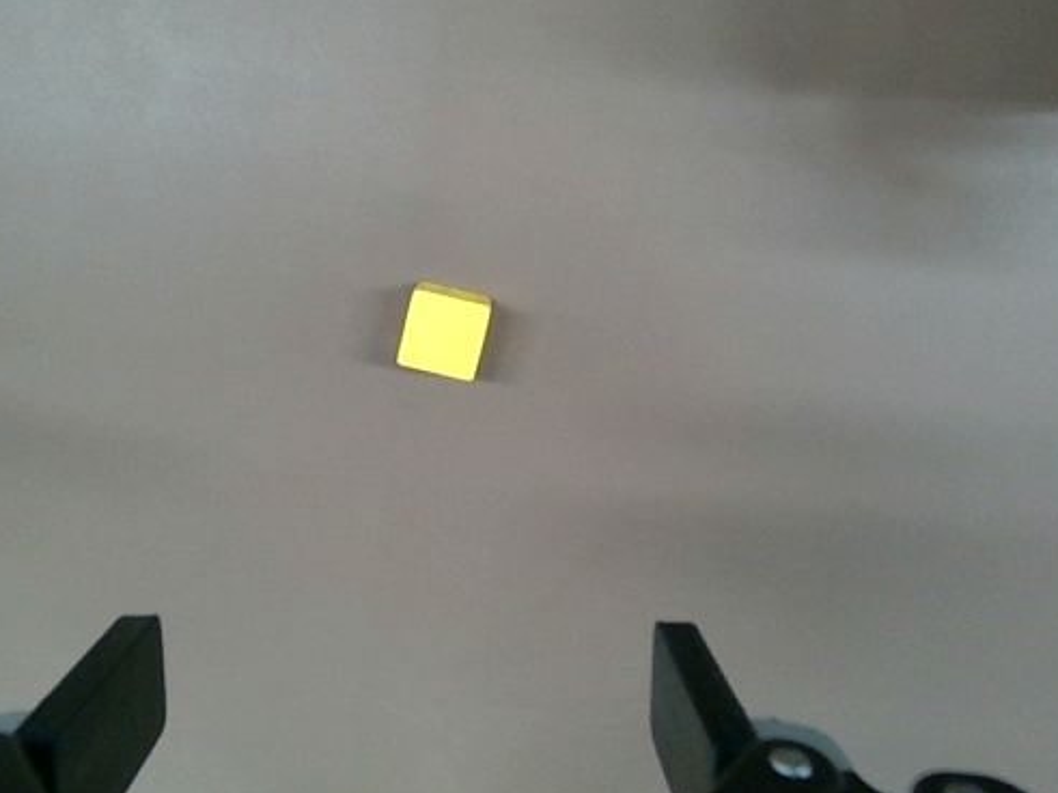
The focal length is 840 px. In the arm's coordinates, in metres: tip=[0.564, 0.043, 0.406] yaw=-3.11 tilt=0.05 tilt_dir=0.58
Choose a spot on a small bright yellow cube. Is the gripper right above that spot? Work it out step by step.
Small bright yellow cube: at (449, 320)
Where the gripper would land: (472, 353)
Error right in the image ≈ -0.014 m
Error up in the image ≈ 0.020 m
Image right, in the arm's axes = (cos(yaw), sin(yaw)) = (cos(-3.11), sin(-3.11)) = (-1.000, -0.032)
Image up, in the arm's axes = (-sin(yaw), cos(yaw)) = (0.032, -1.000)
Move = error right × image right + error up × image up = -0.014 × (-1.000, -0.032) + 0.020 × (0.032, -1.000) = (0.015, -0.020) m
Goal = tip + move = (0.564, 0.043) + (0.015, -0.020) = (0.579, 0.023) m
Distance to move = √(0.015² + (-0.020)²) = 0.025 m
Lined up (within 0.02 m)? 0.025 ≥ 0.02, so no
